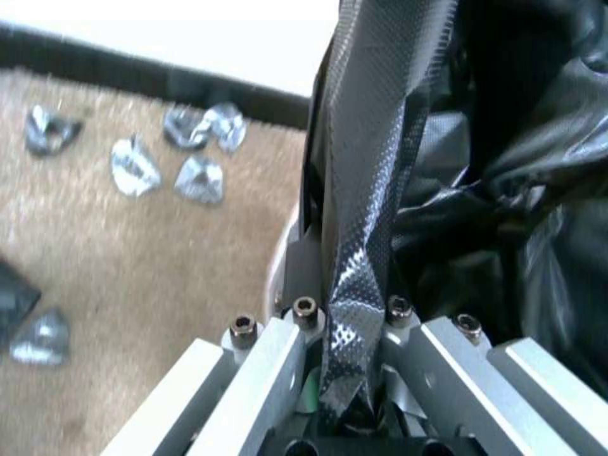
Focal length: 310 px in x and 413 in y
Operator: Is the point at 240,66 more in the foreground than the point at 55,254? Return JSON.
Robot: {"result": false}
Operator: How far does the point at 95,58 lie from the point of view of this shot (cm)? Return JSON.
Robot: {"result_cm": 37.3}
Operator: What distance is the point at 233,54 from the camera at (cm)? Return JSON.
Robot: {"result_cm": 39.5}
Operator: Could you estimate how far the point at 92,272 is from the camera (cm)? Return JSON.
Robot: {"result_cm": 33.2}
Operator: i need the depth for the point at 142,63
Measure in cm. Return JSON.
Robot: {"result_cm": 38.7}
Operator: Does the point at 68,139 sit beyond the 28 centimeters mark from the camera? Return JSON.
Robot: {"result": true}
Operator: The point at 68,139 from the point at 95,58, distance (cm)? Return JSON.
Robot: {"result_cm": 8.0}
